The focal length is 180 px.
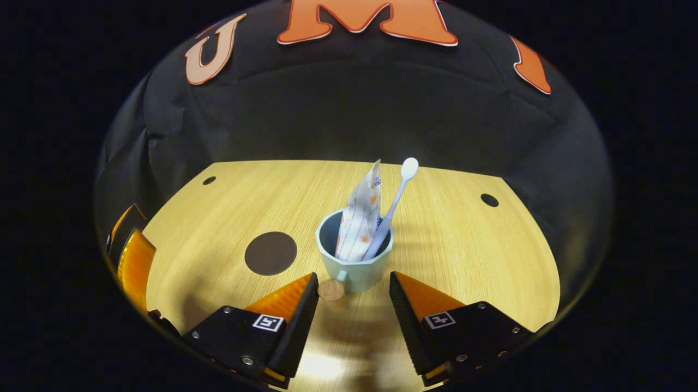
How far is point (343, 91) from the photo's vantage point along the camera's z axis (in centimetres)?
32.1

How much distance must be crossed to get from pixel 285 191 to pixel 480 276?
422 millimetres

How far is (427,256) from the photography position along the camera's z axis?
0.233 m

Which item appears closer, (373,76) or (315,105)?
(373,76)

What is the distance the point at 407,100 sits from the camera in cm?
31.2

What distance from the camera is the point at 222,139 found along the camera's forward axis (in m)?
0.458

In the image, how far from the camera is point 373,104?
33.8cm

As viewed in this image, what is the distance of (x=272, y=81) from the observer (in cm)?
30.4

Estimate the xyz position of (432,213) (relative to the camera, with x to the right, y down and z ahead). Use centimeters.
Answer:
(15.6, 2.8, 30.7)

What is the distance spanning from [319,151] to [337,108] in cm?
16.0

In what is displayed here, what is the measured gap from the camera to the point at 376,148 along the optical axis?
0.440 metres

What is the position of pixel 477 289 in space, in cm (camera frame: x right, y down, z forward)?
(18.1, 14.3, 17.0)

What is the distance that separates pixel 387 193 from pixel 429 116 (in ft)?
0.751

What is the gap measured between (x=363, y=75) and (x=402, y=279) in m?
0.403

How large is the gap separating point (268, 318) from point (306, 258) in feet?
0.571

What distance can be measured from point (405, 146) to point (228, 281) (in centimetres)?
49.5

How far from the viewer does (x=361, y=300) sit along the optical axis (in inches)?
7.20

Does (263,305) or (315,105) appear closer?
(263,305)

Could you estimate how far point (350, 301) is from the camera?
18.1 cm

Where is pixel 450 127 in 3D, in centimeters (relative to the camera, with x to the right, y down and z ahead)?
(24.0, -20.0, 33.8)

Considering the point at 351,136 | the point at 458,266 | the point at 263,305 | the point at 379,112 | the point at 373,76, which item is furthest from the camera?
the point at 351,136

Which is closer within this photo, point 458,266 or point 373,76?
point 458,266

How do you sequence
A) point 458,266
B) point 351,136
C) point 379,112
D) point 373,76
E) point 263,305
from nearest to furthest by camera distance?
1. point 263,305
2. point 458,266
3. point 373,76
4. point 379,112
5. point 351,136
